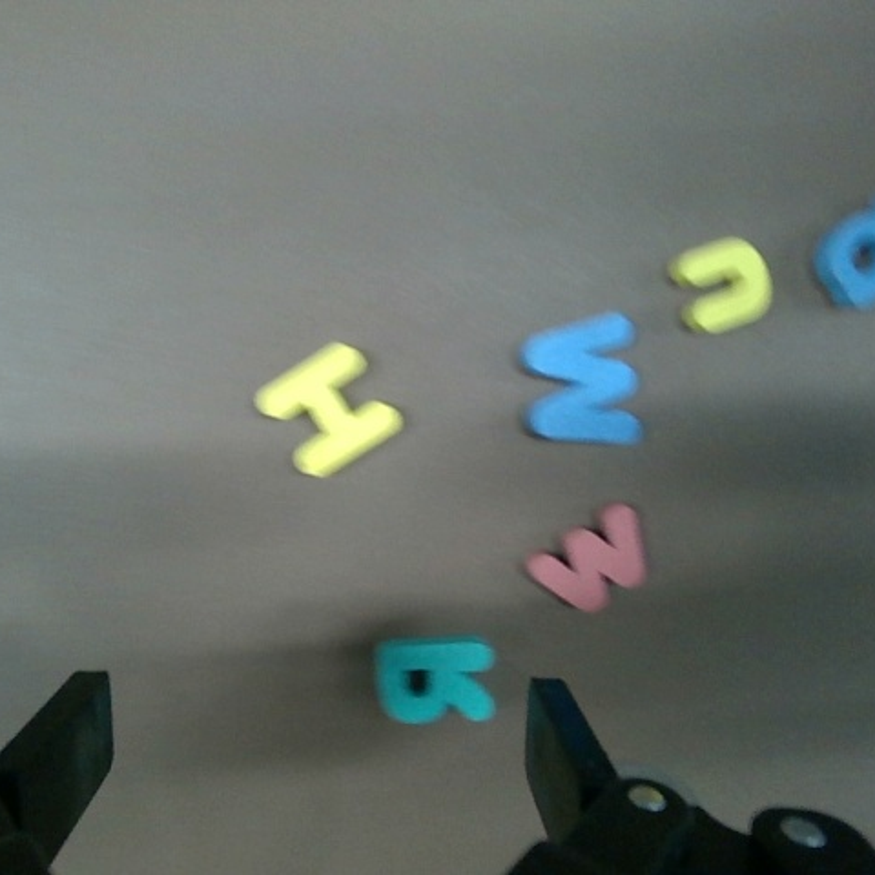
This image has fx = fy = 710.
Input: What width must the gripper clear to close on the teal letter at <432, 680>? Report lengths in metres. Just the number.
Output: 0.03
